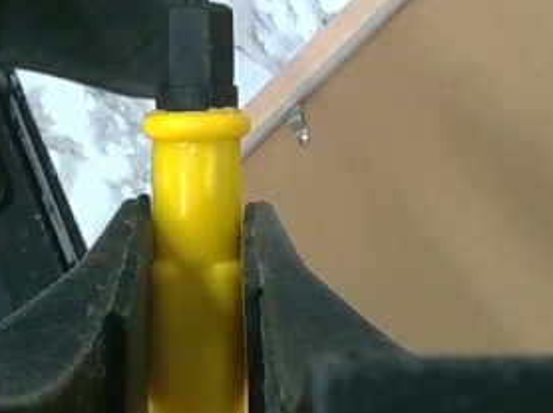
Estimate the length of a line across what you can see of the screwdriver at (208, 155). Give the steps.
Physical size ≈ 1.5 cm
Edge pixels: (154, 155), (239, 155)
Apparent size = 239 − 154 = 85 px
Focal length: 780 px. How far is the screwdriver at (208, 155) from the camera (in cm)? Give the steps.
Distance from the camera = focal length × physical size / apparent size = 780 × 1.5 / 85 = 13.8 cm
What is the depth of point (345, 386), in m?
0.033
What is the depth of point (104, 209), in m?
0.462
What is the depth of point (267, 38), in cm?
43.2
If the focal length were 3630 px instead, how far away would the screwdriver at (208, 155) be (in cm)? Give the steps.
Distance from the camera = focal length × physical size / apparent size = 3630 × 1.5 / 85 = 64.1 cm
